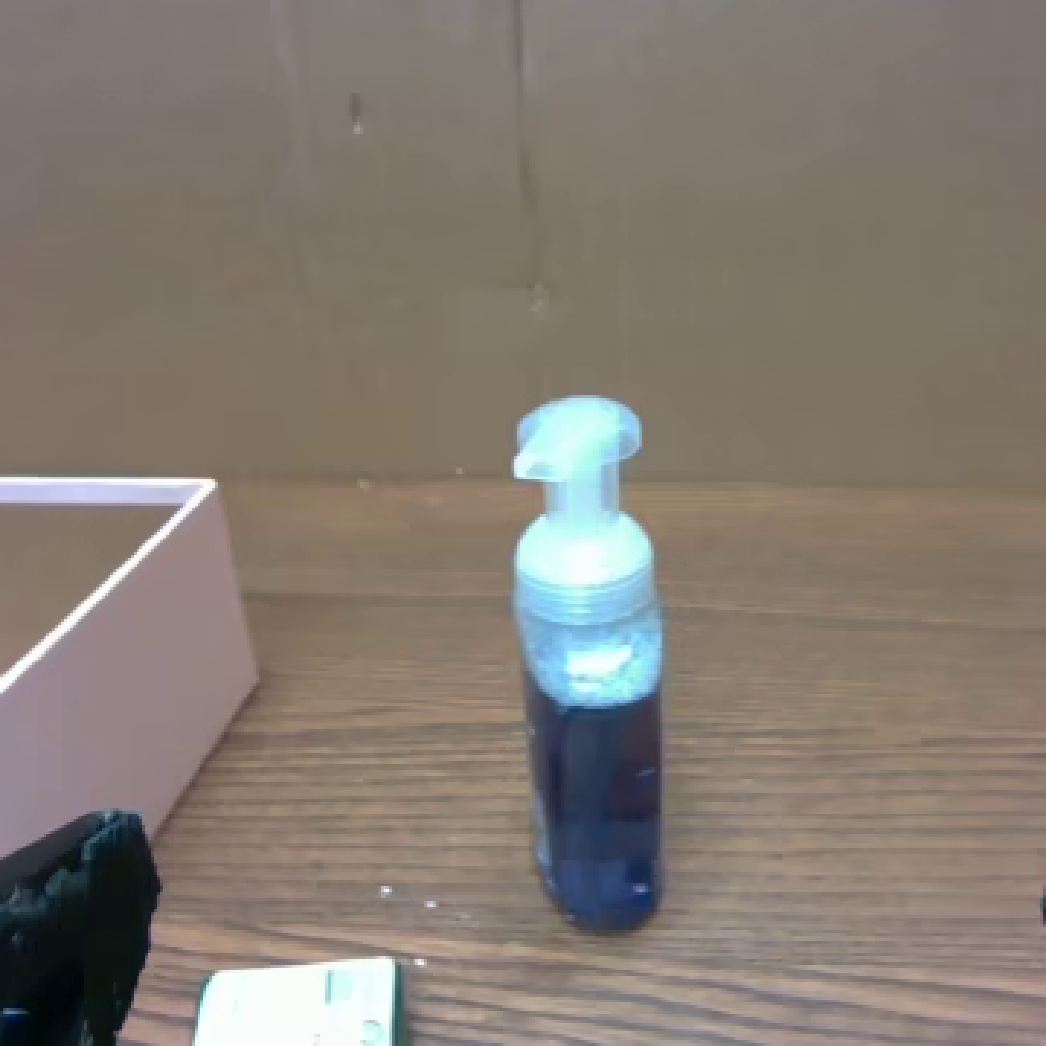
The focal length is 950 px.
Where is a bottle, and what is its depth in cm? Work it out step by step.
Location: (585, 605)
Endpoints: (524, 662), (661, 662)
Apparent size = 661 - 524 = 137 px
Real size: about 3.9 cm
Depth = focal length * real size / apparent size = 950 * 3.9 / 137 = 27.0 cm
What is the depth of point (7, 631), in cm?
44.1
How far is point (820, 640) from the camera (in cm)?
46.6
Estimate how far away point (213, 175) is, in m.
0.58
